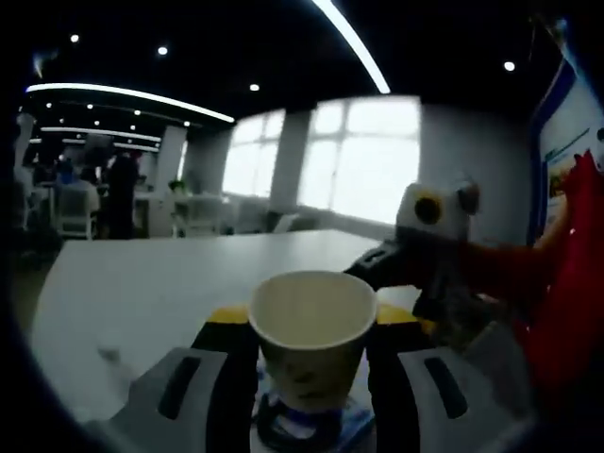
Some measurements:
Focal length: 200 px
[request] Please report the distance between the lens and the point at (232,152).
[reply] 4272 millimeters
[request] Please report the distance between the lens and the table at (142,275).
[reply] 470 millimeters
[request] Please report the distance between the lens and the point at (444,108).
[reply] 1883 millimeters
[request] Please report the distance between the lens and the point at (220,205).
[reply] 2427 millimeters
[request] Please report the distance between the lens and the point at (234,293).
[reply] 561 millimeters
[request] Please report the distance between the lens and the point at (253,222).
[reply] 2717 millimeters
